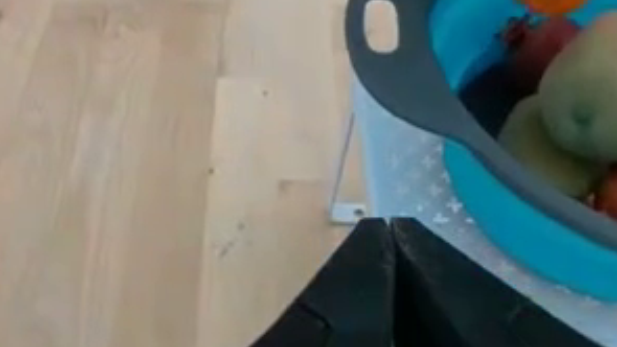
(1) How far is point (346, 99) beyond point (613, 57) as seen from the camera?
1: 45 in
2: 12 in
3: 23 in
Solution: 2
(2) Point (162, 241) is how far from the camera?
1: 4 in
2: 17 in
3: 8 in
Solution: 2
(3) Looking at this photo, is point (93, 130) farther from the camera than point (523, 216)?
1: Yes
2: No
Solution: 1
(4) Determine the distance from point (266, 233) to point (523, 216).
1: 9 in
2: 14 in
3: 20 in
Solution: 1
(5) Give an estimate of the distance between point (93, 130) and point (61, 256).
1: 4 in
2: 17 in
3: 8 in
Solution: 1
